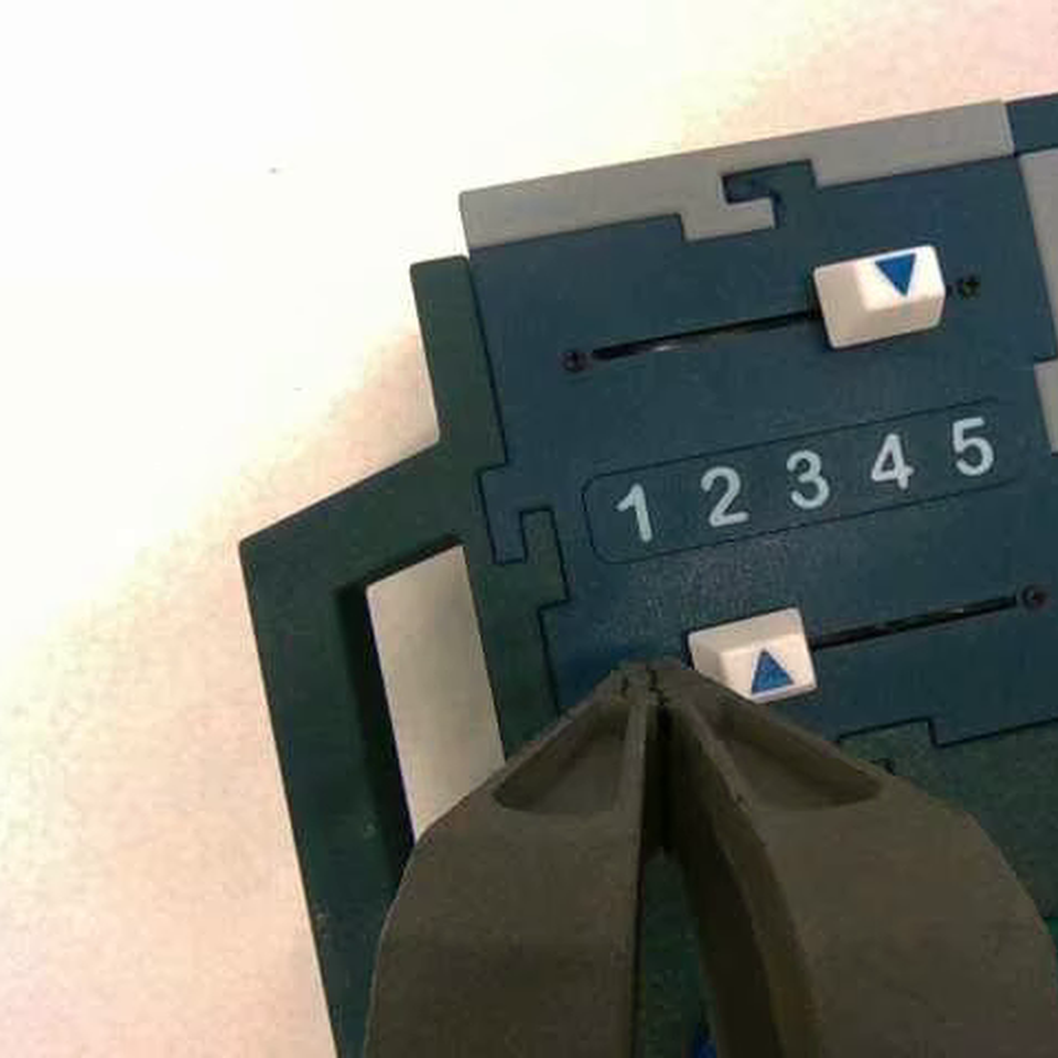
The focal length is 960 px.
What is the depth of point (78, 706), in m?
0.243
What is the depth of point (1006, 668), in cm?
16.5
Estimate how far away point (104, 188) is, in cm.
24.5
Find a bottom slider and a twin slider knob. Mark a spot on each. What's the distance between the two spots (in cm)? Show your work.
Bottom slider: at (752, 664), depth: about 14.9 cm
Twin slider knob: at (876, 294), depth: about 15.1 cm
Offset across the image: about 6.2 cm
Depth offset = 15.1 - 14.9 = 0.2 cm
Distance = sqrt(offset across the image^2 + depth offset^2) = sqrt(6.2^2 + 0.2^2) = 6.2 cm
